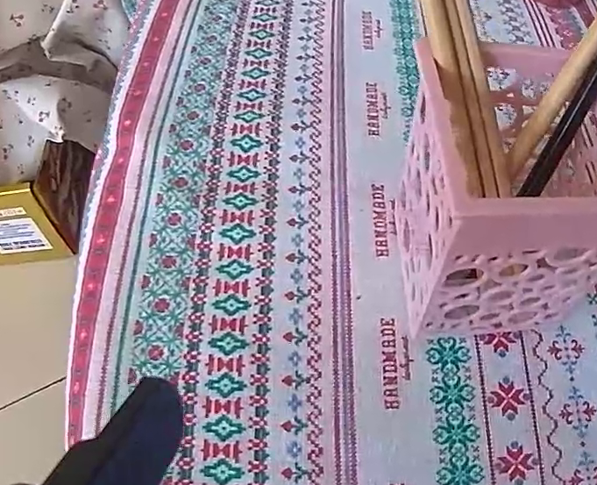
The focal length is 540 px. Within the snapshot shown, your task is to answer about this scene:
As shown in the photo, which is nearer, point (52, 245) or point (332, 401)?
point (332, 401)

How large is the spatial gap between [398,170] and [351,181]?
0.025m

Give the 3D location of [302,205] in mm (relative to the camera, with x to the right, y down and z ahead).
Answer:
(2, -18, 258)

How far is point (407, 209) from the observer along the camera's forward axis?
222 millimetres

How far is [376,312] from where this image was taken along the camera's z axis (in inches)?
9.03

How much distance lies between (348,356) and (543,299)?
8.2cm

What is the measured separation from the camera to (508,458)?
19.3cm

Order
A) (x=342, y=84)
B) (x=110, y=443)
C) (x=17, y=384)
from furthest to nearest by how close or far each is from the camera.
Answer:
1. (x=17, y=384)
2. (x=342, y=84)
3. (x=110, y=443)

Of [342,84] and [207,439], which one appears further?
[342,84]

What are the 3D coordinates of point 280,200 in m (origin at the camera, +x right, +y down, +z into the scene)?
(-0.009, -0.020, 0.260)

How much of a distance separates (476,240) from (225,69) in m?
0.206

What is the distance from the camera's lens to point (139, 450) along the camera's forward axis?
92 mm

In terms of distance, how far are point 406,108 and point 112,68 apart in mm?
430

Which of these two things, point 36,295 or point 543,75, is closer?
point 543,75

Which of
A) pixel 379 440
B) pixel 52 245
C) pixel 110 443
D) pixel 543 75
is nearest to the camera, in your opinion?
pixel 110 443

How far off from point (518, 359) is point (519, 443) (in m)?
0.038

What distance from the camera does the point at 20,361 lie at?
540 mm

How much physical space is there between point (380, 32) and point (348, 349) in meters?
0.209

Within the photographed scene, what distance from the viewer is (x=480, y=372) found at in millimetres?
213

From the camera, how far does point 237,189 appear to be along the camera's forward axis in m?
0.263

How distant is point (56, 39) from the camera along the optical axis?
496 mm

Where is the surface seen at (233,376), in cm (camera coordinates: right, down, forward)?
(-2.8, 5.4, 21.5)

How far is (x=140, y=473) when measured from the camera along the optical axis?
91 millimetres
